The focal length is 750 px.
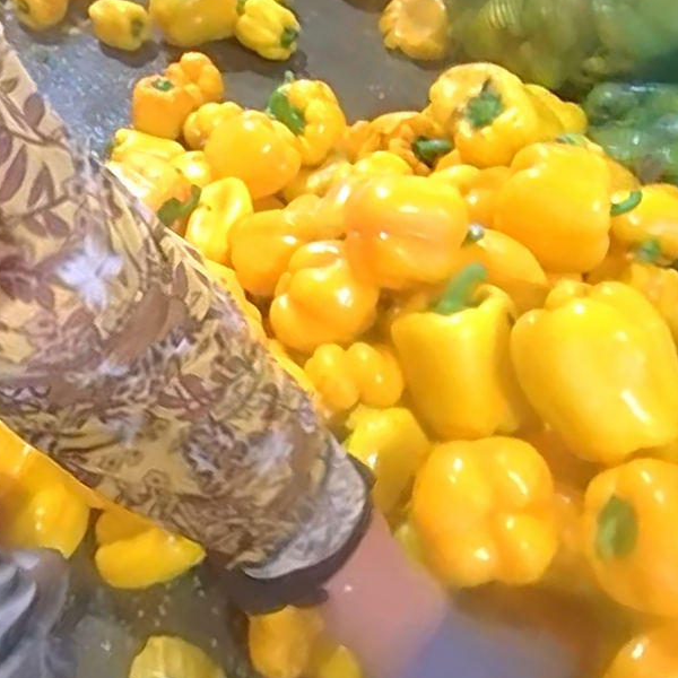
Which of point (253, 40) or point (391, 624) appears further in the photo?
point (253, 40)

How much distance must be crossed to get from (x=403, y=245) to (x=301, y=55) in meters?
0.619

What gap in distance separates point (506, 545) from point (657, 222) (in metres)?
0.292

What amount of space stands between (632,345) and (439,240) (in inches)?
5.45

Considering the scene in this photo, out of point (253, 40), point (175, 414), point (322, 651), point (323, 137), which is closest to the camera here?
point (175, 414)

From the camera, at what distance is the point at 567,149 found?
51.3cm

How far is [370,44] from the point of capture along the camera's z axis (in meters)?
0.999

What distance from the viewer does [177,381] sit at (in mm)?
272

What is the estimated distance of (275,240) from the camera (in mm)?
594

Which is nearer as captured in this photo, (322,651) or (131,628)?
(322,651)

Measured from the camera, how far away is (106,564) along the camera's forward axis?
21.52 inches

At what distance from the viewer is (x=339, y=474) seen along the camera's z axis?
1.127ft

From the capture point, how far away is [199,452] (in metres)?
0.298

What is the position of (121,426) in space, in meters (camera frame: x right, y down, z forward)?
(-0.085, 0.034, 0.296)

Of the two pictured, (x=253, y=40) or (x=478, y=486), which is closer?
(x=478, y=486)

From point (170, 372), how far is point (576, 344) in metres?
0.237

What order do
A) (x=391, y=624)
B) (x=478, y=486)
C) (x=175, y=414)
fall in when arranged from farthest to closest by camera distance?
(x=478, y=486) → (x=391, y=624) → (x=175, y=414)

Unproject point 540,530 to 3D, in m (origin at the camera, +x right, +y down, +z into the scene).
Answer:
(0.111, 0.105, 0.412)

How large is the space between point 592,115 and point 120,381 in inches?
26.10

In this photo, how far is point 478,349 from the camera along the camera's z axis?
46.6cm

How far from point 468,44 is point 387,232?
552 millimetres

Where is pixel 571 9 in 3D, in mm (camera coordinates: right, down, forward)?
(245, -348, 770)

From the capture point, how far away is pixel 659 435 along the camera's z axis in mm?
422
